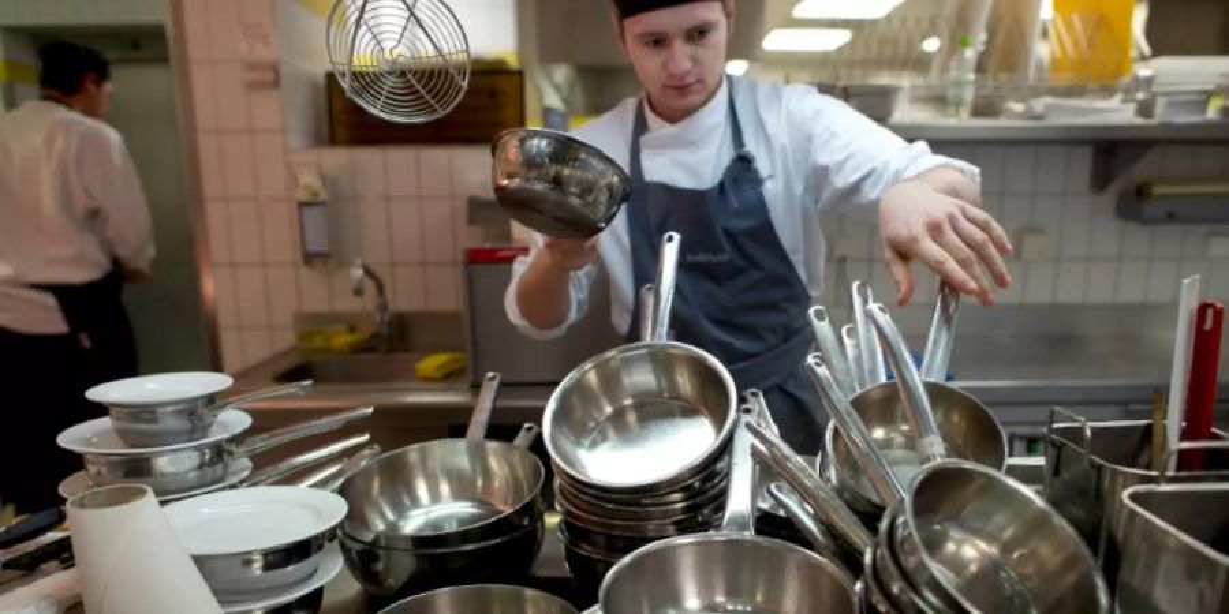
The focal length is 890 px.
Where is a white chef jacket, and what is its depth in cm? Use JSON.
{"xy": [787, 160], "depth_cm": 161.0}
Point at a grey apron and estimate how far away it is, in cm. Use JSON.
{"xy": [731, 281], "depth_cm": 161.5}
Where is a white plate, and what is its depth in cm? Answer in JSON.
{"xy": [115, 445], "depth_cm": 94.5}
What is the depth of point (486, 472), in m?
1.04
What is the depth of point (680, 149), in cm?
162.2
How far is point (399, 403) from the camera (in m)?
1.98
